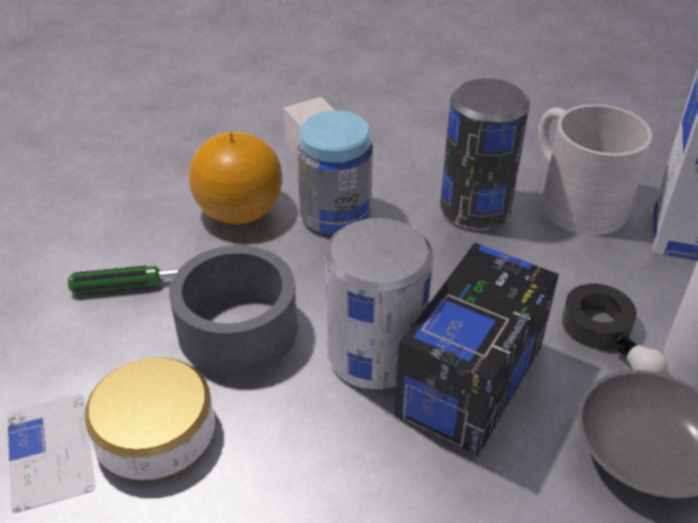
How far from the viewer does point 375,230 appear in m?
0.577

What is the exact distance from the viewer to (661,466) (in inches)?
22.01

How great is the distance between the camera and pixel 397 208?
771mm

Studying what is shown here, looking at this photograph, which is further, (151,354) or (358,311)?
(151,354)

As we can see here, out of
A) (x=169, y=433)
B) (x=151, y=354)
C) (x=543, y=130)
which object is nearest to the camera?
(x=169, y=433)

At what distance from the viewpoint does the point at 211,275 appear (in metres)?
0.659

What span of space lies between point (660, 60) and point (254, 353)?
651mm

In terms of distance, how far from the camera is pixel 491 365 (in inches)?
20.72

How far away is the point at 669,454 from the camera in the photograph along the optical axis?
1.858 feet

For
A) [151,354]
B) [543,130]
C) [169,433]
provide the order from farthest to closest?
[543,130], [151,354], [169,433]

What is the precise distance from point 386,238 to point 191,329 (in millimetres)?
157

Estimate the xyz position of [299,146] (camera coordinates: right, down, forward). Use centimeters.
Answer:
(-4.3, -9.9, 70.9)

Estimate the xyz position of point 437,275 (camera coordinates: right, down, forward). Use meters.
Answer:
(0.076, 0.012, 0.704)

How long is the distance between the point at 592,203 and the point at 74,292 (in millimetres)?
447

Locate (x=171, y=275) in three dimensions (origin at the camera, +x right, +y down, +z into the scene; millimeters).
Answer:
(-148, 11, 687)

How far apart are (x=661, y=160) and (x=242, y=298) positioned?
0.447m

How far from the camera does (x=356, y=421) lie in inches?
23.28

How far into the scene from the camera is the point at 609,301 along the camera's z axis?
0.662m

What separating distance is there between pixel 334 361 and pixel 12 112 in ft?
1.663

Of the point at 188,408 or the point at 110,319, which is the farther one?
the point at 110,319

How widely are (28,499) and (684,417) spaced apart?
0.453 meters

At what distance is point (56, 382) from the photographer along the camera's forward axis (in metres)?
0.616

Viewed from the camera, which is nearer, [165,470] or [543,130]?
[165,470]
